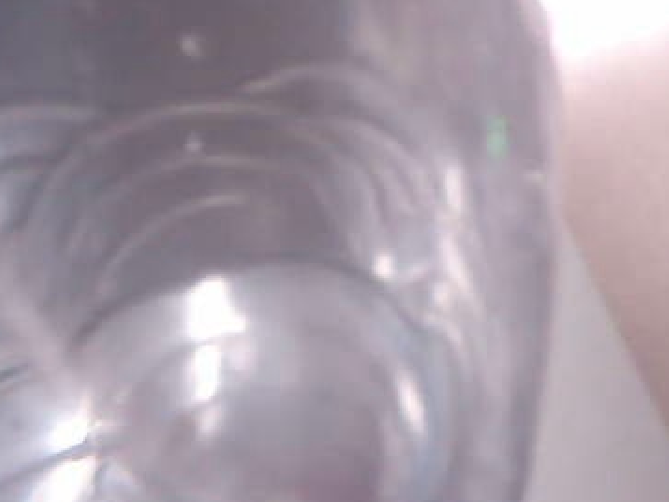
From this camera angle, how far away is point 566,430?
359mm

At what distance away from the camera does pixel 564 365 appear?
0.370 meters

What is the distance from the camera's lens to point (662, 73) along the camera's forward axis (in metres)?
2.528

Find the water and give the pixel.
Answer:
(215, 421)

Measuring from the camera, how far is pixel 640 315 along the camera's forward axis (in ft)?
6.719

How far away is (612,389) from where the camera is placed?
0.396m

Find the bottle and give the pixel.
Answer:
[123,254]
